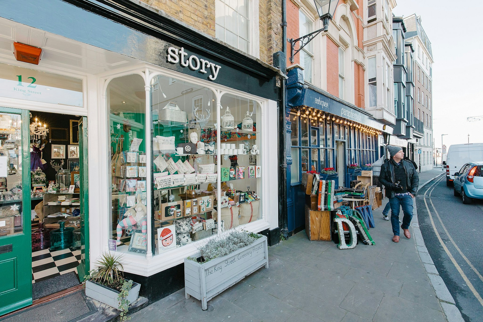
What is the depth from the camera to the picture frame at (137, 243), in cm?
340.4
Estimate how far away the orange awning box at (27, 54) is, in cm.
259.0
